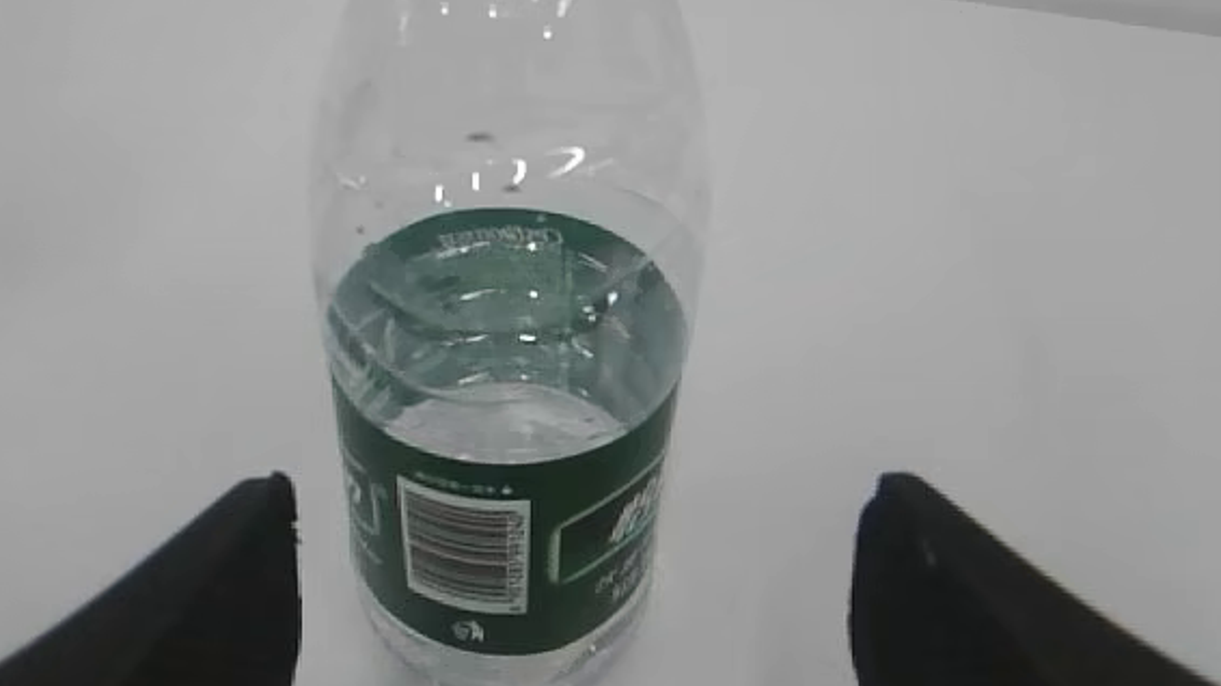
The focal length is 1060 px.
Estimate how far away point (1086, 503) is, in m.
0.24
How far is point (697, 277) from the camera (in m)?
0.30
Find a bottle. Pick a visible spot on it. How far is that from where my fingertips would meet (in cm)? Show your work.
Where the fingertips would meet: pixel (572, 510), depth ≈ 12.1 cm
Bottle: pixel (508, 175), depth ≈ 33.1 cm
Ahead = object depth − fingertip depth = 33.1 − 12.1 = 21.0 cm
Right of the fingertips ≈ -2.2 cm
Down from the fingertips ≈ -6.1 cm
Total distance = √(ahead² + right² + down²) = √(21.0² + (-2.2)² + (-6.1)²) = 22.0 cm
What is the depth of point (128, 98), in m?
0.36
